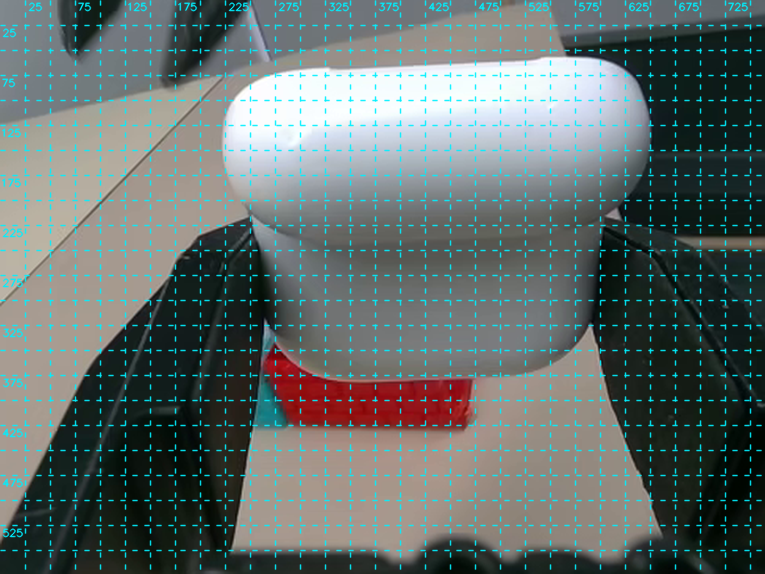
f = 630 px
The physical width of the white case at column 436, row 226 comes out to 0.045 m.
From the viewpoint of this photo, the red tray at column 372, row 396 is 0.225 m away.
